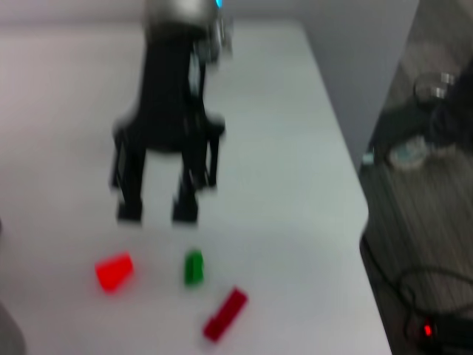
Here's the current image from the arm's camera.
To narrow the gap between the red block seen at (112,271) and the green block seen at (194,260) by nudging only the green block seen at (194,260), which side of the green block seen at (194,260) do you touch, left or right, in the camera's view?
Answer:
right
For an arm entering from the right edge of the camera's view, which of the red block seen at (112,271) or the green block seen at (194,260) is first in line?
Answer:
the green block
